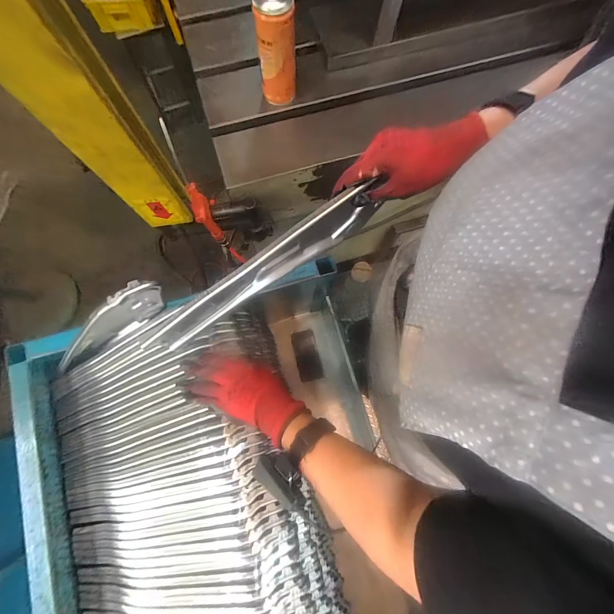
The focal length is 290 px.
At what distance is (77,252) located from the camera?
157.2 cm

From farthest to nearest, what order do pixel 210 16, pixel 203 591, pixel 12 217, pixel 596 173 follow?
pixel 12 217 > pixel 210 16 > pixel 203 591 > pixel 596 173

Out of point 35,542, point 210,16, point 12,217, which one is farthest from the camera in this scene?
point 12,217

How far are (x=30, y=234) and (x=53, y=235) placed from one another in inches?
6.80

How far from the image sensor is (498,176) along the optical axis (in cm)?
19.9

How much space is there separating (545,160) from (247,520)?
1.676 feet

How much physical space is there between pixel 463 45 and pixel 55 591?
1272mm

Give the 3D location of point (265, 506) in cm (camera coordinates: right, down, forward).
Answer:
(-6.1, 29.0, 42.5)

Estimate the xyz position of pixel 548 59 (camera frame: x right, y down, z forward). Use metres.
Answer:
(0.509, -0.524, 0.623)

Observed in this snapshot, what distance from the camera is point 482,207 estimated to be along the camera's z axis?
0.202m

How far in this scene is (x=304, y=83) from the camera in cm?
59.8

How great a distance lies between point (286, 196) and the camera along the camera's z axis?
622 millimetres

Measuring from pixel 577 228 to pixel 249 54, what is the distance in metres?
0.714

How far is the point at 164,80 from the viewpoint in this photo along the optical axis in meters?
1.794

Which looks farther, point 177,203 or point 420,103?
point 420,103

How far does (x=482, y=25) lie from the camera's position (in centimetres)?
60.8

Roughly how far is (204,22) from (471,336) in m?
0.824

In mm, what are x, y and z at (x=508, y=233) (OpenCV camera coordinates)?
(126, -46, 184)

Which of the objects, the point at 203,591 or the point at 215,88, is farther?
the point at 215,88

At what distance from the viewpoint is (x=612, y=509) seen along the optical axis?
11.2 centimetres

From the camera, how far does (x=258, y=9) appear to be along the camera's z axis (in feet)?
1.408

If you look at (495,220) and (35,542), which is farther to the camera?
(35,542)

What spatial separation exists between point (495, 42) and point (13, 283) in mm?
2406
